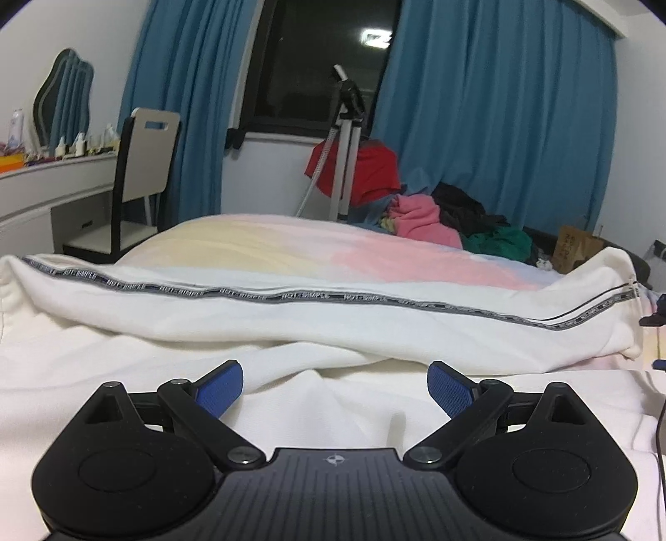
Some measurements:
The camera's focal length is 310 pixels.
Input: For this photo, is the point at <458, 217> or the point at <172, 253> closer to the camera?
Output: the point at <172, 253>
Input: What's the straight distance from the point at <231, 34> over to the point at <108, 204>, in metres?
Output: roughly 1.27 metres
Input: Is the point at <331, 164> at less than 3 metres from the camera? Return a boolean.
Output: true
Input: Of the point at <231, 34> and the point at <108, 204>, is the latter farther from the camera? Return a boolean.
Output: true
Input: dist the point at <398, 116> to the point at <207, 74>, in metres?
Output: roughly 1.12 metres
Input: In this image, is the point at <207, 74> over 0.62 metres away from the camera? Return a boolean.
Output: true
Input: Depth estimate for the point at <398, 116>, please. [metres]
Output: roughly 1.46 metres
